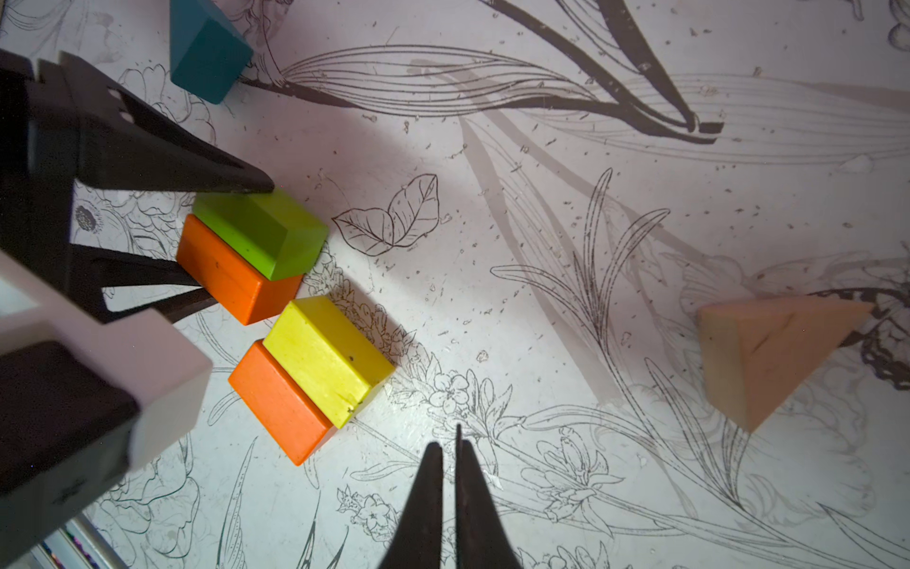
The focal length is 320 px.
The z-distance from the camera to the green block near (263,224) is 16.0 cm.
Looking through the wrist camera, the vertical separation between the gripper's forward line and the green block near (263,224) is 3.9 cm up.
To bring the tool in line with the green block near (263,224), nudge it left.
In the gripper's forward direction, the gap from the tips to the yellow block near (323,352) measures 6.4 cm.
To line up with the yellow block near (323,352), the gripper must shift left.
